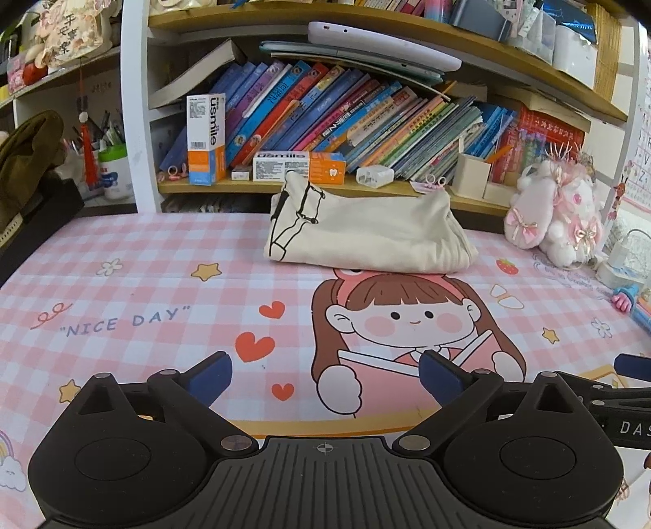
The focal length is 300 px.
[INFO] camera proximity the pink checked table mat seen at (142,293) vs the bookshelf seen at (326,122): the pink checked table mat
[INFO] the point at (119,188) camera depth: 463 mm
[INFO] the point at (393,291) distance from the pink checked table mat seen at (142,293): 271 mm
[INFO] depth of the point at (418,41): 355 mm
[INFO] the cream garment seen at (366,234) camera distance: 333 mm
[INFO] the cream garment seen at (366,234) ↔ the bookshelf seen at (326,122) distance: 240 mm
